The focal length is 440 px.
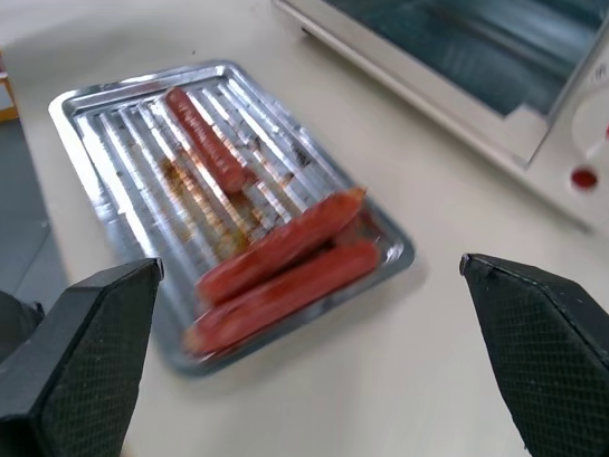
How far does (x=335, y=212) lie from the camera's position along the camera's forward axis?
244mm

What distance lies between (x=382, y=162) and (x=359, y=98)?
8.4 centimetres

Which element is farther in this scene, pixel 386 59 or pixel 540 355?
pixel 386 59

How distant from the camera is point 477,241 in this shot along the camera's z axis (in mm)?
261

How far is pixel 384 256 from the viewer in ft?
0.789

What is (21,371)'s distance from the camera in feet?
0.192

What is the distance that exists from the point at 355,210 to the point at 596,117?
0.432ft

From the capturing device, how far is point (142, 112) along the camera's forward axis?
31.3cm

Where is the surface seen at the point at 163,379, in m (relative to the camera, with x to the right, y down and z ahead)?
(-0.062, 0.067, 0.193)

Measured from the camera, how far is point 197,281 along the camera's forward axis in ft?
0.727

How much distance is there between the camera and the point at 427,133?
0.334 metres

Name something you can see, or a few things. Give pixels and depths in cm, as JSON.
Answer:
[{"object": "tray", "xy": [228, 206], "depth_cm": 26.2}]

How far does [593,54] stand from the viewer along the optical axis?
8.94 inches

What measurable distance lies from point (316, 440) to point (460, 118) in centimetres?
21.4

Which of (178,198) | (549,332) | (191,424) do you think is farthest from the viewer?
(178,198)

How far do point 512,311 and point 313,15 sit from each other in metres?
0.335

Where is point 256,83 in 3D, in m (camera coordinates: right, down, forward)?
(-0.037, -0.113, 0.344)
